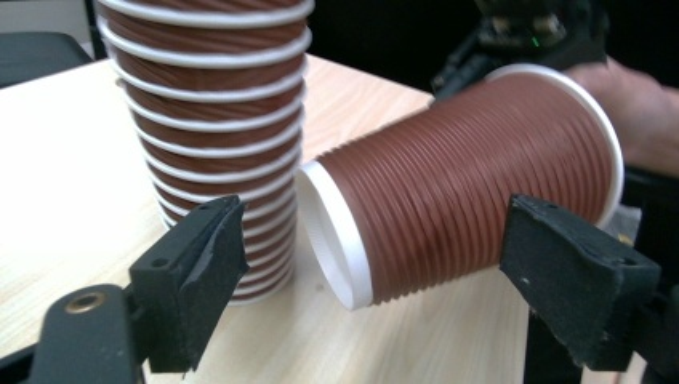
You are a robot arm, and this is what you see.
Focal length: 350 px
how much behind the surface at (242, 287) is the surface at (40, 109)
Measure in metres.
0.154 m

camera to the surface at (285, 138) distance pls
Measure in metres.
0.176 m

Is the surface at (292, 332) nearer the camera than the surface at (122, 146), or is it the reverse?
the surface at (292, 332)

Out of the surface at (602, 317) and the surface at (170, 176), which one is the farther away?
the surface at (170, 176)

